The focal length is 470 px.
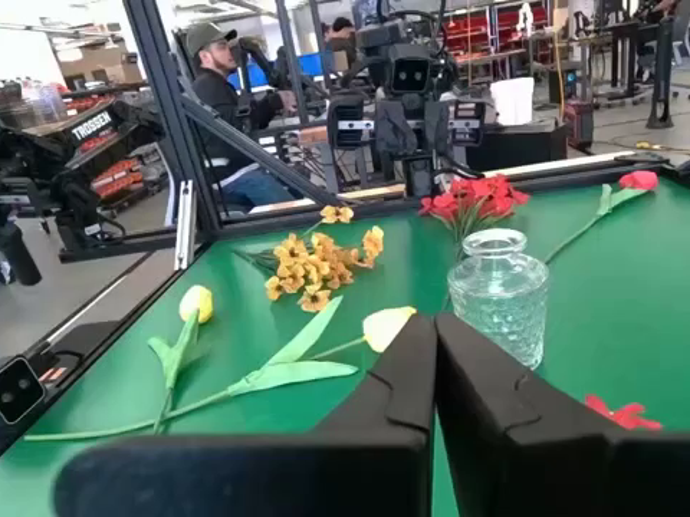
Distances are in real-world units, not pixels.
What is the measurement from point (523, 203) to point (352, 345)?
400 millimetres

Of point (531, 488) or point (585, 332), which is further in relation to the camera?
point (585, 332)

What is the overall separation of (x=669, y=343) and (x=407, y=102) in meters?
0.360

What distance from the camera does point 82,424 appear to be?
0.390 meters

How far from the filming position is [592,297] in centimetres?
41.0

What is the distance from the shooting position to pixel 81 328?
0.559 metres

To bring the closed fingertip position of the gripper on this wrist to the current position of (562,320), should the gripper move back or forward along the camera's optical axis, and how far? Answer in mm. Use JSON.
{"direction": "forward", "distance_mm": 279}

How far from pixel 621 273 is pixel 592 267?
2.8 centimetres

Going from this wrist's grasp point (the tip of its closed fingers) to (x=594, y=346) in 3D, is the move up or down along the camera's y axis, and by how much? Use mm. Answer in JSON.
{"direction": "down", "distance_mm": 51}

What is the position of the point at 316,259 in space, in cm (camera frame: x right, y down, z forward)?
(-2.9, 0.1, 50.5)

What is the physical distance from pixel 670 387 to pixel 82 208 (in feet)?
3.115

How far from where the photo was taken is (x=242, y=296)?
1.862 ft

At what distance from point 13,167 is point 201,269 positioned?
0.416 meters

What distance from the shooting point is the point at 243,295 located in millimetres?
571

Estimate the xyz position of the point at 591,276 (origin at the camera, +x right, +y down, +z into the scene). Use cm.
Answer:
(24.8, 1.8, 44.5)

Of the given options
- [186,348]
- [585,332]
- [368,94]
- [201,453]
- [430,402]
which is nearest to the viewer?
[201,453]

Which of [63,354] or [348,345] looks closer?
[348,345]

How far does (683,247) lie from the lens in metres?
0.461

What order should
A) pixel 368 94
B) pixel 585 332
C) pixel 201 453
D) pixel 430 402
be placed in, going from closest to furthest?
1. pixel 201 453
2. pixel 430 402
3. pixel 585 332
4. pixel 368 94

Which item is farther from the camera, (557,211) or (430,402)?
(557,211)

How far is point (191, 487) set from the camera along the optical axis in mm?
35

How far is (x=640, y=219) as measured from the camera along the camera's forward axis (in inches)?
21.55

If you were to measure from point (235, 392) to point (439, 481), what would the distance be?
0.612ft

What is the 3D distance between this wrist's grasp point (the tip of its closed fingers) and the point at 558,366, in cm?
27.4

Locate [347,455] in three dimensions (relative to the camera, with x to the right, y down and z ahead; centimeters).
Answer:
(0.0, 1.4, 3.3)

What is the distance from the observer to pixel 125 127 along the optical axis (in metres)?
0.962

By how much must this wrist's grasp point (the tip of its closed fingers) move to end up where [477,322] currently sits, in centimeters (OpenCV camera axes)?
(7.1, 2.5, 20.1)
